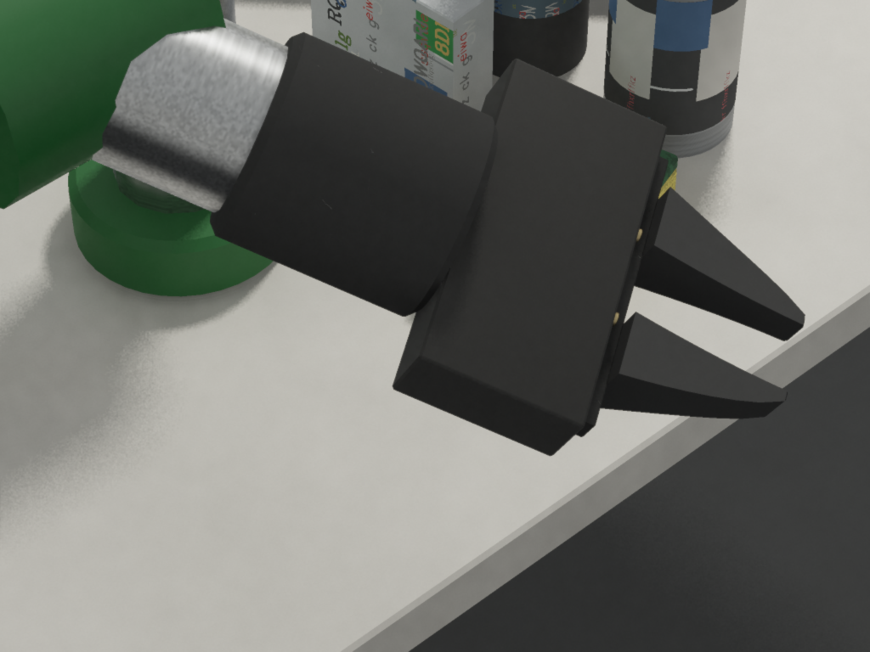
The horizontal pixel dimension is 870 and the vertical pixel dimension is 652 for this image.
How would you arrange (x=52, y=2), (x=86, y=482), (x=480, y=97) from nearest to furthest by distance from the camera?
(x=52, y=2), (x=86, y=482), (x=480, y=97)

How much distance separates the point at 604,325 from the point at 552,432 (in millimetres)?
40

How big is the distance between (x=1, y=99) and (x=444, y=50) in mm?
442

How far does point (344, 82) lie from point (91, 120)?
0.269 ft

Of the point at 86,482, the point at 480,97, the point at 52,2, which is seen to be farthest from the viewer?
the point at 480,97

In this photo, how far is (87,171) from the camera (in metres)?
1.189

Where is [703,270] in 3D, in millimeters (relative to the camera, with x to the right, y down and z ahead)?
(91, -19, 893)

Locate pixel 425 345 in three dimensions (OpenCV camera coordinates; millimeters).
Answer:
(-3, 6, 841)

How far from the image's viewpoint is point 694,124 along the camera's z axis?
4.045ft

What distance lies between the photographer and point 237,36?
0.848m

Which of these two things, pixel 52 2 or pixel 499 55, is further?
pixel 499 55

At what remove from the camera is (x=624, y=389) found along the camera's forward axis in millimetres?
872

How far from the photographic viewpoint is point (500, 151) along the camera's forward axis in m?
0.880

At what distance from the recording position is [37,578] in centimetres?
107.3

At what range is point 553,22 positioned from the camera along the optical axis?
4.136ft

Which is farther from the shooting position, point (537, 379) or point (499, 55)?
point (499, 55)

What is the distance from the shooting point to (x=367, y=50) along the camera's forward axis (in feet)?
4.147

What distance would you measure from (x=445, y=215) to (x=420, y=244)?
1.3cm

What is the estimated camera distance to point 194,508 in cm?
109.8

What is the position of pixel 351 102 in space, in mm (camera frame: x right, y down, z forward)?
(-27, -72, 841)

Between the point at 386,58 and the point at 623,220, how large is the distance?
39.1 centimetres

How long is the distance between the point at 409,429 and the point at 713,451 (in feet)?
2.936
